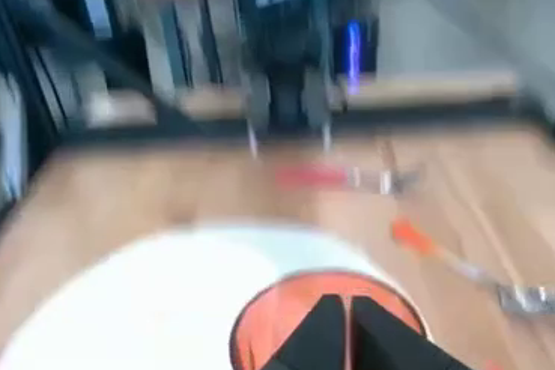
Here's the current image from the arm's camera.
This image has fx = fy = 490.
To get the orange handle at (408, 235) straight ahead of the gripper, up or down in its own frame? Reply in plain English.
Go down.
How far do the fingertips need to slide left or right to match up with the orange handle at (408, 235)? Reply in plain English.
11.0 cm to the right or so.
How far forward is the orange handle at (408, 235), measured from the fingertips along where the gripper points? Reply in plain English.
41.4 cm forward.
